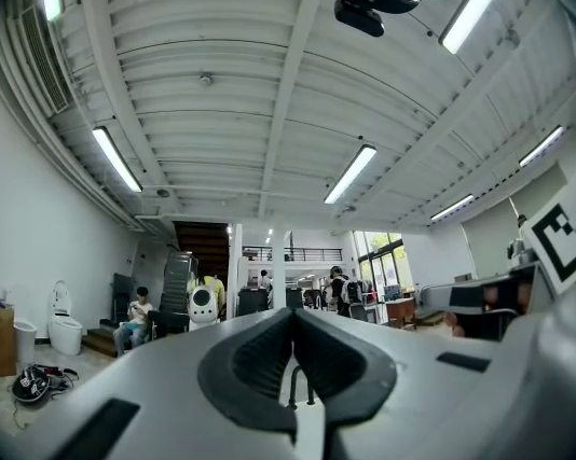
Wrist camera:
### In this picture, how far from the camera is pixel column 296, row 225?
3.57 metres

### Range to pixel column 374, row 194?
2.67 metres

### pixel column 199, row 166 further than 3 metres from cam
nope

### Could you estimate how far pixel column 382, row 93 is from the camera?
1.24 metres

